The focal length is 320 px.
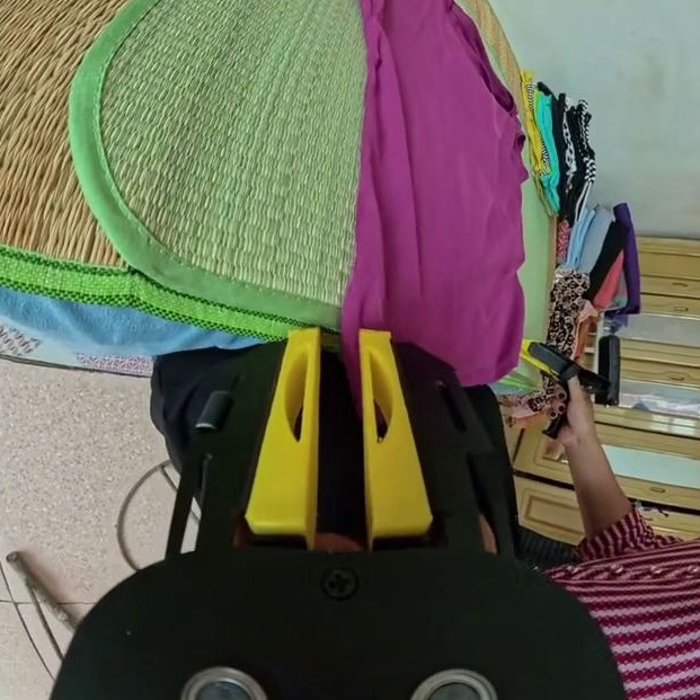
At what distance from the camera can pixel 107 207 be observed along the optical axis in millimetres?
108

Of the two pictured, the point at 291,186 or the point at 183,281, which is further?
the point at 291,186

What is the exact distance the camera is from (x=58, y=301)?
4.31 inches

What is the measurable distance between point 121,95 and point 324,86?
15.3 cm

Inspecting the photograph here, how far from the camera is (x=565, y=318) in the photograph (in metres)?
1.107

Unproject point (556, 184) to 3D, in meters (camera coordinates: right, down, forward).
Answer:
(0.623, -0.492, 0.757)

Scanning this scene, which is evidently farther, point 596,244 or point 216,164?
point 596,244

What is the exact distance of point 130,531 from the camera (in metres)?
0.661

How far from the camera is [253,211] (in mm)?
168

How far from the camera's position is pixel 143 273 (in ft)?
0.423

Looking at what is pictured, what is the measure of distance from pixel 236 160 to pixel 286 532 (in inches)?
7.18

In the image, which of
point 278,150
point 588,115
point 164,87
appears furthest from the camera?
point 588,115

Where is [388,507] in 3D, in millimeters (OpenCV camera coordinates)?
(9, 35, 66)

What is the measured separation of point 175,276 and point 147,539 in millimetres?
938

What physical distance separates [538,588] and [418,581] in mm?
25

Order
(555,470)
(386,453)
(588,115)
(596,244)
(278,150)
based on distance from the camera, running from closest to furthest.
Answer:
(386,453) < (278,150) < (588,115) < (596,244) < (555,470)

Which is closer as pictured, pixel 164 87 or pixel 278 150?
pixel 164 87

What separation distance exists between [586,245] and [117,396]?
1794mm

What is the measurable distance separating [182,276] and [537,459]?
201.7 centimetres

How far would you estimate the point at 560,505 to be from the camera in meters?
1.478

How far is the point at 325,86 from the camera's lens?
194 mm

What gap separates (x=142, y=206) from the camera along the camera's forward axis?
0.120 m

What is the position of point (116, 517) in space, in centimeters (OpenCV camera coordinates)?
(-61.6, 45.0, 63.5)
